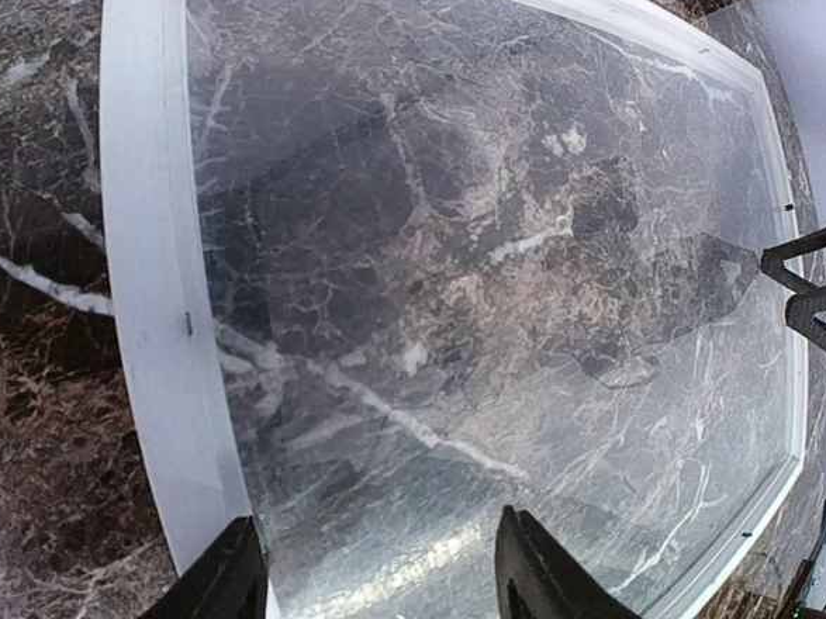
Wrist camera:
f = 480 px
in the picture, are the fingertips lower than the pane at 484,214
Yes.
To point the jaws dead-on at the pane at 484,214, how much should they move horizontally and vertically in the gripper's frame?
Right by 3.3 centimeters, up by 4.7 centimeters.
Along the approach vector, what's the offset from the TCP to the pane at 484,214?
8.1 centimeters.
